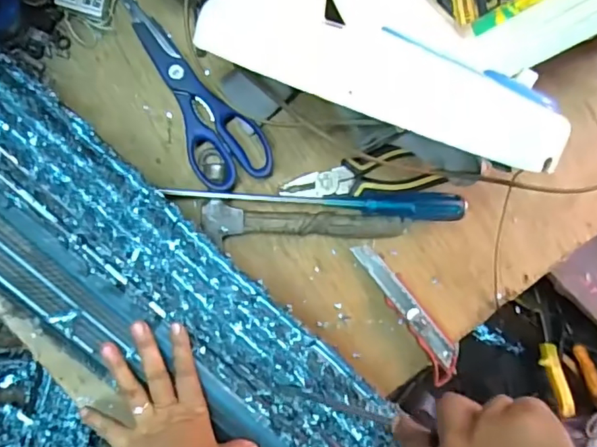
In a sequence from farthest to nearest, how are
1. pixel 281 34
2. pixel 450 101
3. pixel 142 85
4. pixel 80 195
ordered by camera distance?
pixel 142 85
pixel 80 195
pixel 281 34
pixel 450 101

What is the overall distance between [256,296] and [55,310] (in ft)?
0.564

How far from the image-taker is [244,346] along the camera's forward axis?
1.618 feet

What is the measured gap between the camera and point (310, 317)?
0.542m

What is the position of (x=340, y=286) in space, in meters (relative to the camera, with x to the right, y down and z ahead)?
(0.043, 0.064, 0.539)

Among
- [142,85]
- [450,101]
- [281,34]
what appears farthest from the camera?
[142,85]

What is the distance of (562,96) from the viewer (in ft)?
1.775

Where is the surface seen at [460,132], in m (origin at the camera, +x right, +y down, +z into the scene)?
(0.101, -0.057, 0.331)

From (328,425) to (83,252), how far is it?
0.938 ft

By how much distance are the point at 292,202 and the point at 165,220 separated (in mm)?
125

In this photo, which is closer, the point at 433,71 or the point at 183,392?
the point at 433,71

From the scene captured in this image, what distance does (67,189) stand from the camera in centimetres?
44.0

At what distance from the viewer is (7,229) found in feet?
1.443

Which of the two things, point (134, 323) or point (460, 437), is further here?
point (134, 323)

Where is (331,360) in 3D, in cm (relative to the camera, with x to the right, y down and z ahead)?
(3.1, 12.9, 49.6)

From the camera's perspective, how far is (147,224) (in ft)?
1.465

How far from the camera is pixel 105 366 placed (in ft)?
1.534

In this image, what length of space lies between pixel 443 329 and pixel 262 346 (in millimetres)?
198

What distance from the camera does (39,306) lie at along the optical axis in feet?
1.486

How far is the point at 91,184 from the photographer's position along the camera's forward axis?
43.5 centimetres

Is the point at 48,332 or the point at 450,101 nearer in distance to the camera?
the point at 450,101

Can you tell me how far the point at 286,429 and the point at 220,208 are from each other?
0.746 feet

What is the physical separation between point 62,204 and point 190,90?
14.8cm
